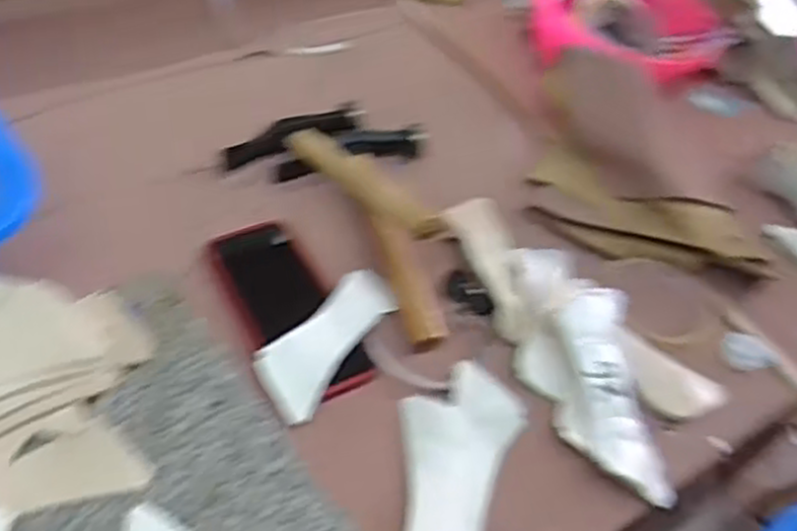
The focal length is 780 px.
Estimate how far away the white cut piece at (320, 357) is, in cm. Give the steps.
Opposite edges: (269, 398), (389, 293)
Physical span across the line of sight ≈ 12.1 cm
Span in pixels = √((389 - 269)² + (398 - 293)²) = 159 px
Depth = focal length × physical span / span in pixels = 780 × 12.1 / 159 = 59.4 cm
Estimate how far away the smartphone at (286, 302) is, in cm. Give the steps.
Opposite edges: (234, 232), (339, 395)
Physical span across the line of sight ≈ 15.2 cm
Span in pixels = √((339 - 234)² + (395 - 232)²) = 194 px
Depth = focal length × physical span / span in pixels = 780 × 15.2 / 194 = 61.1 cm
